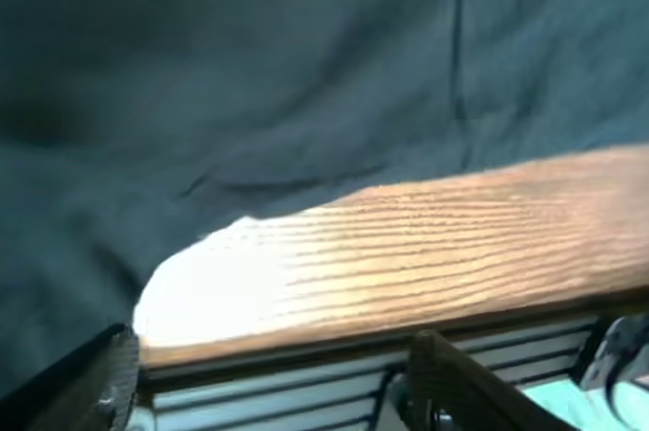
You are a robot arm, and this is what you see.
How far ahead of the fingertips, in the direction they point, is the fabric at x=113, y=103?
86 mm
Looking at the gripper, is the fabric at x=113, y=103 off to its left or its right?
Left
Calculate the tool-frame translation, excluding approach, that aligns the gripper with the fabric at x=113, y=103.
60 mm to the left, then 34 mm up
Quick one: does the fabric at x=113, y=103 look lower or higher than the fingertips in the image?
Higher
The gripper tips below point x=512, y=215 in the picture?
Yes
